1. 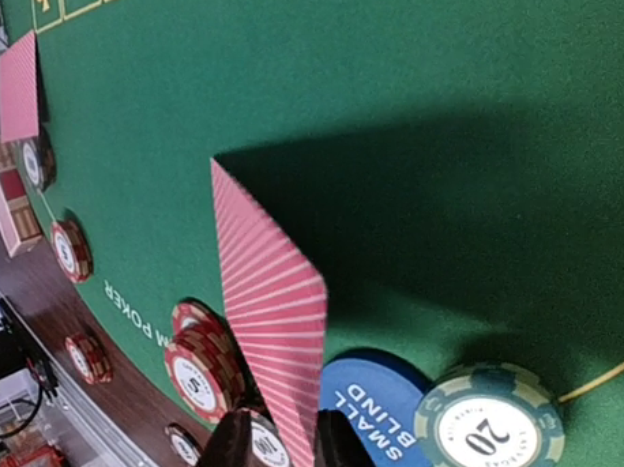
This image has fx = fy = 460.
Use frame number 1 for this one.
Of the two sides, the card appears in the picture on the left.
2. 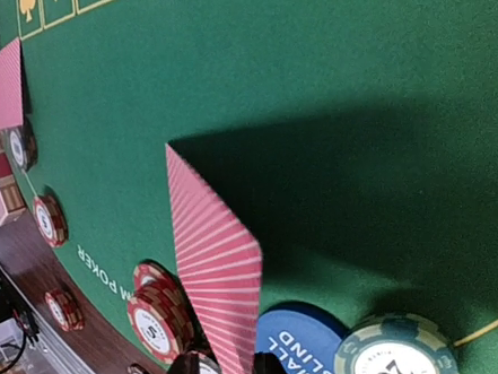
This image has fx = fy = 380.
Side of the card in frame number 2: left.
